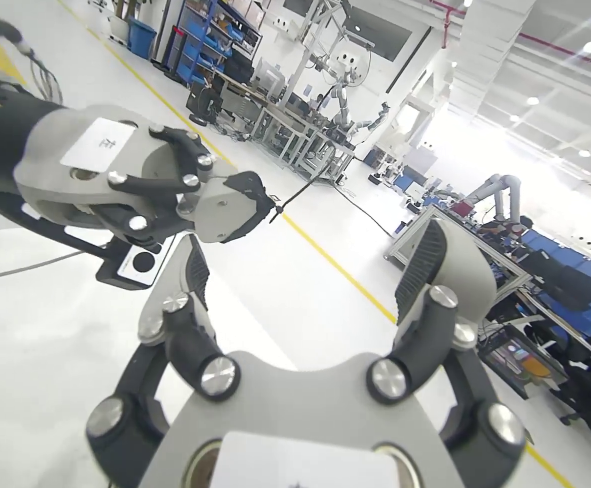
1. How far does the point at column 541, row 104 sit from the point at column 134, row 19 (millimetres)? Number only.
7992
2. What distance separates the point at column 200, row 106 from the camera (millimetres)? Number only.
3151
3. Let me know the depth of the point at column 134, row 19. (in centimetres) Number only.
356.5
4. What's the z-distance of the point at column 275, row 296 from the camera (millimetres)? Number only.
1562
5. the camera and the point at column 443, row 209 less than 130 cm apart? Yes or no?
no
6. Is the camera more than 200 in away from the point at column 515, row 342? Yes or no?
no
